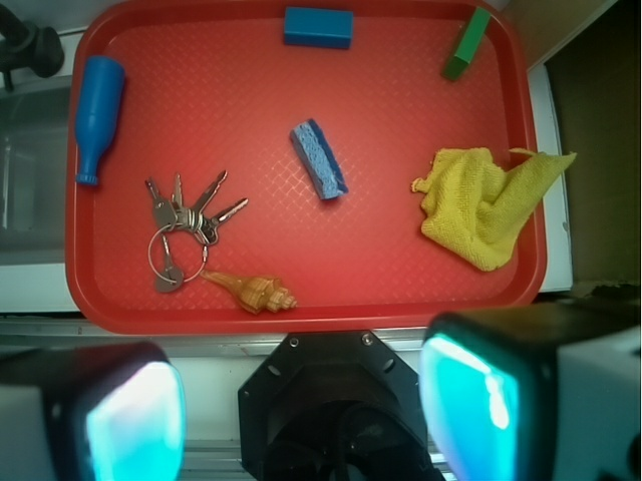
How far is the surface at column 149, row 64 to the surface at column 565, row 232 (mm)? 437 millimetres
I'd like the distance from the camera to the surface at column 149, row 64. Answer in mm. 305 millimetres
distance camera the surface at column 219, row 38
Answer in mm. 308 millimetres
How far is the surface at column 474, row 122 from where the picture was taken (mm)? 309 millimetres
